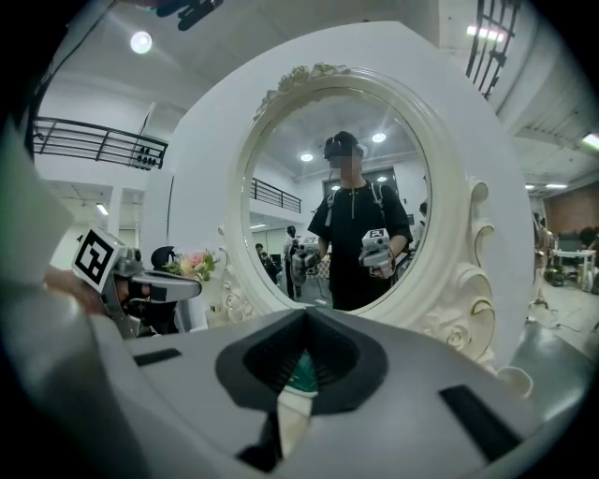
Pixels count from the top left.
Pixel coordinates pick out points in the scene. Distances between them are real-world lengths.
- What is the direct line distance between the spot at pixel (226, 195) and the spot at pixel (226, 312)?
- I get 358 millimetres.
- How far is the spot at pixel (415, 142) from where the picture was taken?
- Its depth is about 192 millimetres.
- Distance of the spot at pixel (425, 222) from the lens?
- I'd estimate 189 millimetres.
